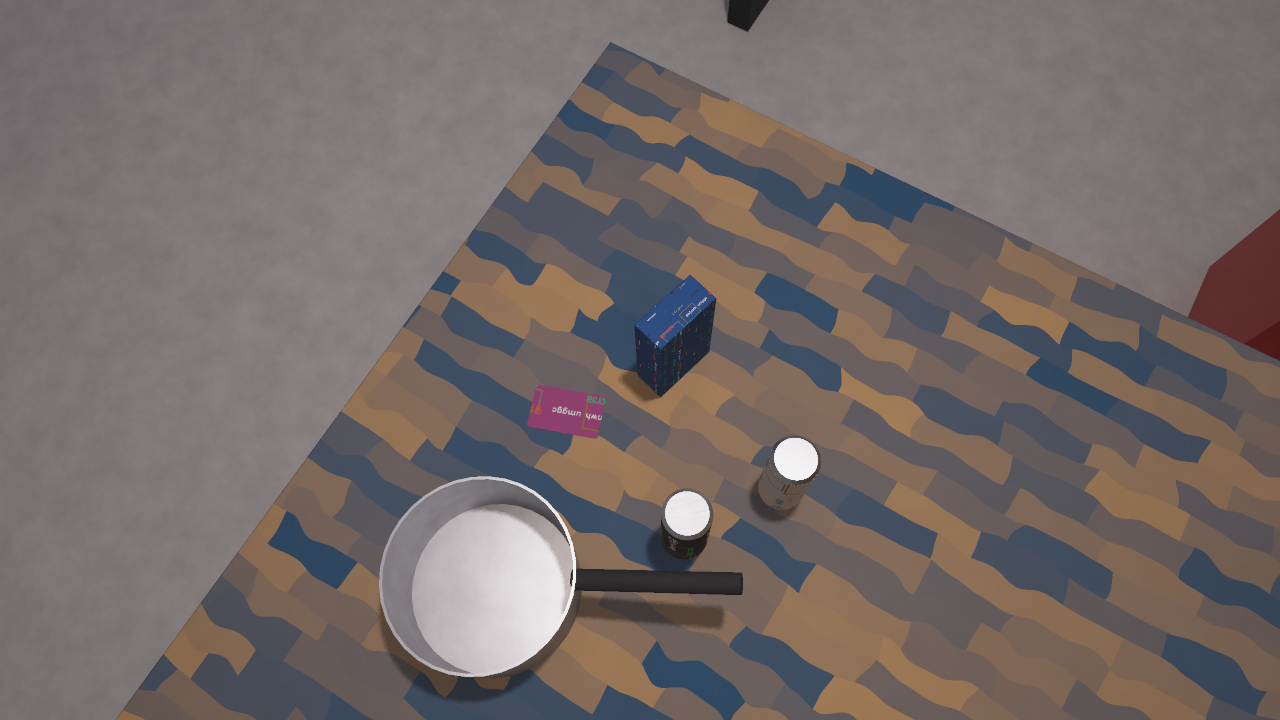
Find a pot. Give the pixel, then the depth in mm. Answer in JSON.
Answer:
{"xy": [499, 579], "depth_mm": 1068}

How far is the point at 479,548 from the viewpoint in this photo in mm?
1080

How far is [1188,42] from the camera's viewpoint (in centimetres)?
221.9

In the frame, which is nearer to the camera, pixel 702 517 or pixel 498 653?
pixel 702 517

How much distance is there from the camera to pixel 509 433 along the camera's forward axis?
1132mm

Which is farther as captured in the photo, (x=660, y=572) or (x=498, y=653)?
(x=498, y=653)

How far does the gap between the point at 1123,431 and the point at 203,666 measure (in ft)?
3.548

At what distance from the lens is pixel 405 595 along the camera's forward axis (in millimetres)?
1038

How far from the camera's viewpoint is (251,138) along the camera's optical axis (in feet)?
7.151

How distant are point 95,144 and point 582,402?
5.468 ft

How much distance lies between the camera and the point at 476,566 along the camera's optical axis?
1073 millimetres

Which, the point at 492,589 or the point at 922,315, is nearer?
the point at 492,589

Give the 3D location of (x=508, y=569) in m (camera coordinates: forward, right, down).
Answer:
(1.071, -0.148, 0.236)

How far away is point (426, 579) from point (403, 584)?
4.0 cm

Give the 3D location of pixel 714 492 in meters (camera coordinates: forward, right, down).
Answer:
(1.101, 0.086, 0.154)

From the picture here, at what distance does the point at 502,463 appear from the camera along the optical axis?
3.671ft

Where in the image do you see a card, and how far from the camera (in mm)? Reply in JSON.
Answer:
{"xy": [566, 411], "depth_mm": 1139}

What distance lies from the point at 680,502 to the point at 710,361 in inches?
9.69

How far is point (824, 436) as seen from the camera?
1.122 m
